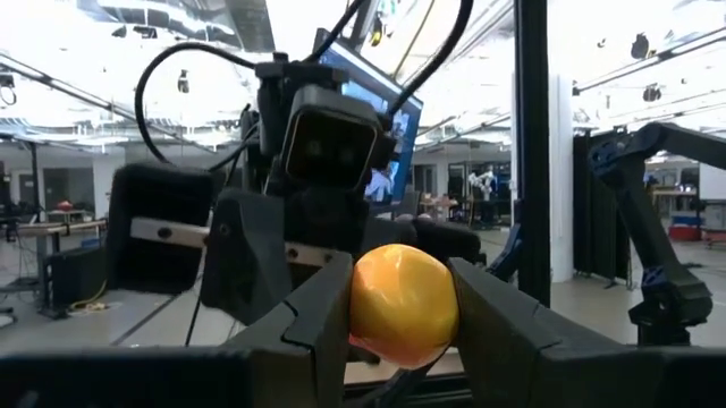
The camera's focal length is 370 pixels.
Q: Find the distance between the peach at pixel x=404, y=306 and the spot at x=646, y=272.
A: 0.667 m
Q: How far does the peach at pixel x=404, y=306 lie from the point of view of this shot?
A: 0.085 m
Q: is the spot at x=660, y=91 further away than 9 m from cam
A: no
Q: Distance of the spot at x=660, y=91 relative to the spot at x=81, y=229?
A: 6.409 m
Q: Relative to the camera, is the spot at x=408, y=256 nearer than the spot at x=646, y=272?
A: yes
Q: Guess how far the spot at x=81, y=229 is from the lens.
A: 3.823 m
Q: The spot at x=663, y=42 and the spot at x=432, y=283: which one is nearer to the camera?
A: the spot at x=432, y=283
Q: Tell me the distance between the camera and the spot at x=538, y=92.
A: 0.514 m
